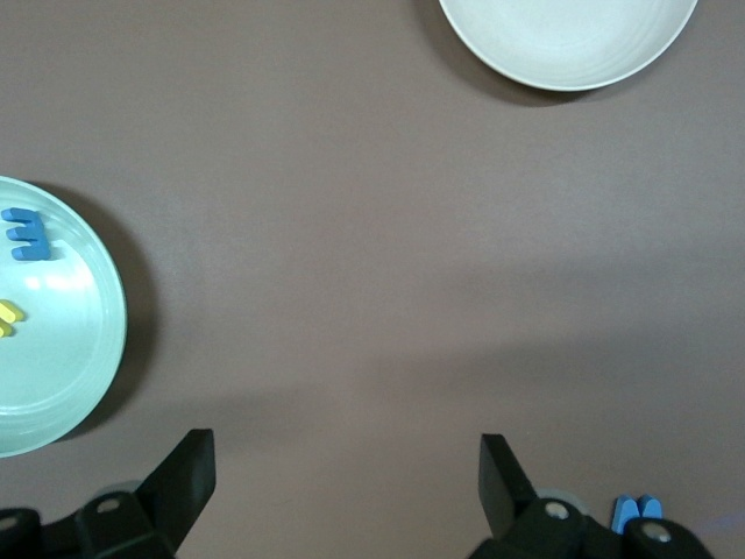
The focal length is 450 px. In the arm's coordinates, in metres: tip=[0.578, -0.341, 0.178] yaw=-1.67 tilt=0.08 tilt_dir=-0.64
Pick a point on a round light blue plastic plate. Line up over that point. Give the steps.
Round light blue plastic plate: pixel (61, 355)
Going straight down, the gripper lands at: (353, 360)
Offset right in the picture ≈ -0.217 m
Offset up in the picture ≈ 0.011 m
Picture right, in the arm's axes = (cos(yaw), sin(yaw)) = (cos(-1.67), sin(-1.67)) = (-0.099, -0.995)
Picture up, in the arm's axes = (-sin(yaw), cos(yaw)) = (0.995, -0.099)
Move = offset right · picture right + offset up · picture up = -0.217 · (-0.099, -0.995) + 0.011 · (0.995, -0.099) = (0.032, 0.215) m
Target = tip + move = (0.578, -0.341) + (0.032, 0.215) = (0.610, -0.126) m
Length of the move = √(0.032² + 0.215²) = 0.217 m
Already lined up (within 0.02 m)? 0.217 ≥ 0.02, so no
